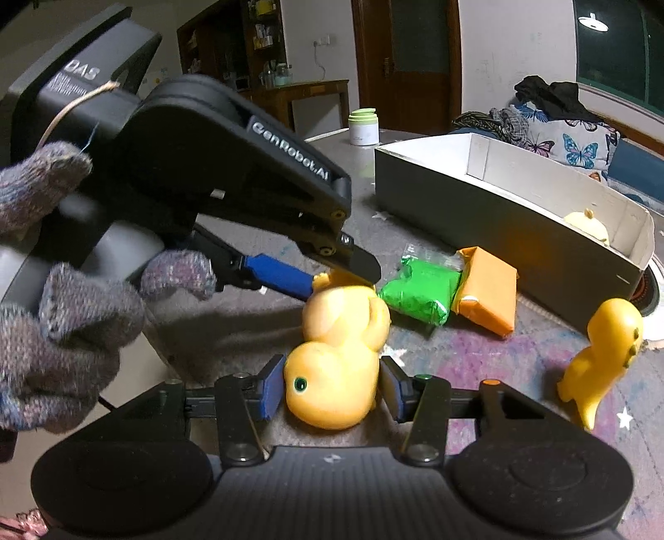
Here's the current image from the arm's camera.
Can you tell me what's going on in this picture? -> A black gripper with a gloved hand beside it is holding a yellow toy over a table with small wrapped packets, another yellow toy and an open box, in a room with a wooden door.
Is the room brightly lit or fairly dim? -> Fairly dim, soft indoor light
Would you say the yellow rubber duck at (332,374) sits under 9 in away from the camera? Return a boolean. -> true
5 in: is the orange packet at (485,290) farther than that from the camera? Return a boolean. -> true
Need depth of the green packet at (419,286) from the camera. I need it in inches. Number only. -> 7.8
